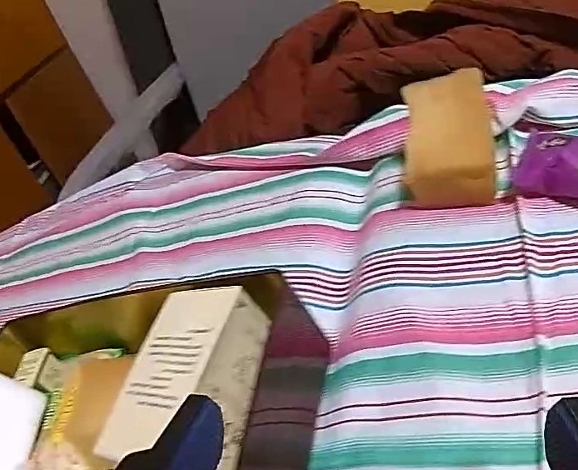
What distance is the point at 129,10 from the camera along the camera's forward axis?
109.5 cm

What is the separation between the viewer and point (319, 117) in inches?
20.77

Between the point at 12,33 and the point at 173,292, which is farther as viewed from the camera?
the point at 12,33

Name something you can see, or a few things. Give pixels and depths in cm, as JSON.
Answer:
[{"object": "purple wrapped sweet", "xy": [569, 167], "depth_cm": 24.9}, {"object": "tan sponge block", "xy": [450, 140], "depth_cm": 28.2}]

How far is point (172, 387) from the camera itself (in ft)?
0.695

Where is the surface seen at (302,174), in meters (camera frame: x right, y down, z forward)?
(0.010, -0.047, 0.404)

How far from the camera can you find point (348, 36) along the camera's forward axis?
58.7cm

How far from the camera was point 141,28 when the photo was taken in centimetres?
110.9

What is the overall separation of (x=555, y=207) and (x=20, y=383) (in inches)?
13.70

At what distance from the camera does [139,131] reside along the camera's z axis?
0.901 metres

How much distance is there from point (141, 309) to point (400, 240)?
0.520ft

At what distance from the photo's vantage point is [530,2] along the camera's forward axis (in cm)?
43.5

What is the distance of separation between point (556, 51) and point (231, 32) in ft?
2.257

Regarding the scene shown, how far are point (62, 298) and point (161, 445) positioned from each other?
41.1 cm

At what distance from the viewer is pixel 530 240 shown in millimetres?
250

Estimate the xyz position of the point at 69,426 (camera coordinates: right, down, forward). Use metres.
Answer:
(-0.137, 0.111, 0.276)

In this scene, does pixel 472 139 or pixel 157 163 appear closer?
pixel 472 139

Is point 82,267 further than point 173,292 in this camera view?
Yes
